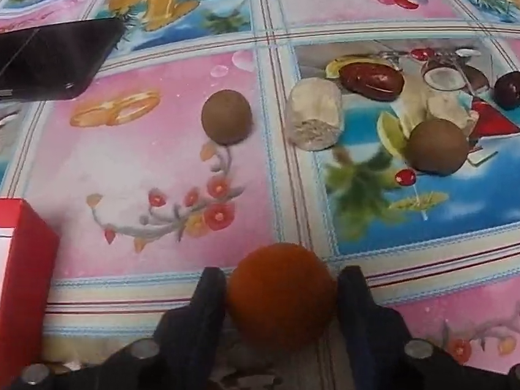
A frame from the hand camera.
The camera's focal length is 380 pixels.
Is the orange at (282,296) narrow enough for a 5 cm grip?
=> Yes
Reply with right or left: which side of the orange at (282,296) is the red tray at (28,248) on in the image?
=> left
